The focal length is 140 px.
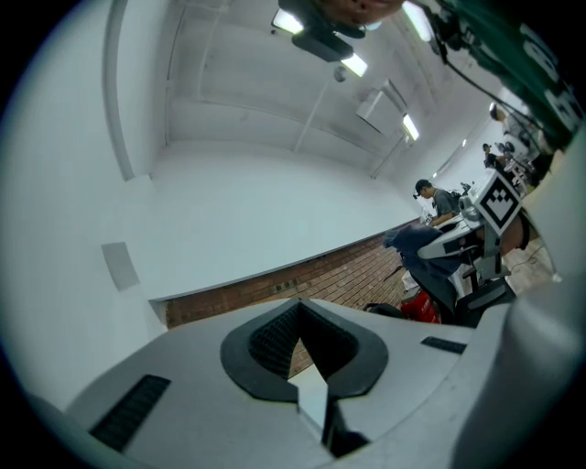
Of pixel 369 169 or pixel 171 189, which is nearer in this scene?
pixel 171 189

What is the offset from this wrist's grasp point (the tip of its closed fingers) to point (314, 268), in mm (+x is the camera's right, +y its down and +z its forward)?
(75, 102, 480)

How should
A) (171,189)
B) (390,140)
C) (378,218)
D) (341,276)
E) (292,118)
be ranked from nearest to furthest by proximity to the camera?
(171,189)
(341,276)
(292,118)
(378,218)
(390,140)

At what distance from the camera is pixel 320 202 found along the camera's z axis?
2.725ft

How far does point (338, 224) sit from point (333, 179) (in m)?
0.51

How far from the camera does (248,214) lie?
0.51 metres

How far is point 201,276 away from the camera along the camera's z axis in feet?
1.05

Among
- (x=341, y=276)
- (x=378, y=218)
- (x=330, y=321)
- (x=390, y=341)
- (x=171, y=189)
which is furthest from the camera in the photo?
(x=378, y=218)

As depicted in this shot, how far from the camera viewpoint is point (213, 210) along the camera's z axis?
435 mm

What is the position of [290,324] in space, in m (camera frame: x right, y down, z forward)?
(-0.003, 0.067, 0.090)

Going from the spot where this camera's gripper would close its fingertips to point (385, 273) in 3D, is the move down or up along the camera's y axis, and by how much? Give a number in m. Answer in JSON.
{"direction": "down", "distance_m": 0.258}

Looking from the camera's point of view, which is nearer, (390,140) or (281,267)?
(281,267)

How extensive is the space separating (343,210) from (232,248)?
0.77 m

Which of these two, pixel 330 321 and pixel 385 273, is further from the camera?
pixel 385 273

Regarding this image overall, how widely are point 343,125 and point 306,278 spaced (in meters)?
1.34

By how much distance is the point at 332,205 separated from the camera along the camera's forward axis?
0.88 m

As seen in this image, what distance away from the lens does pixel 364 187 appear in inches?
49.75

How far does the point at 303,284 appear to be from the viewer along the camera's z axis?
519 millimetres

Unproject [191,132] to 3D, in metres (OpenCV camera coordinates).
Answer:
(-0.635, -0.621, 0.616)

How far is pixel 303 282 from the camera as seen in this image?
0.52 metres

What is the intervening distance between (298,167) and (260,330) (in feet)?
3.34

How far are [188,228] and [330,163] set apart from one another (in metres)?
1.33

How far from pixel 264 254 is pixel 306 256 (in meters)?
0.19

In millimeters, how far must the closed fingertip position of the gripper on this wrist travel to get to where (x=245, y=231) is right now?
407

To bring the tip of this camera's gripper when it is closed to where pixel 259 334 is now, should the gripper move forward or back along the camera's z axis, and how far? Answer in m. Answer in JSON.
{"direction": "back", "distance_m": 0.046}

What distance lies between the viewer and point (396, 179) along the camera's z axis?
2.07 metres

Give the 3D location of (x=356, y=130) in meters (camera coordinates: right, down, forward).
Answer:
(0.611, -1.031, 1.129)
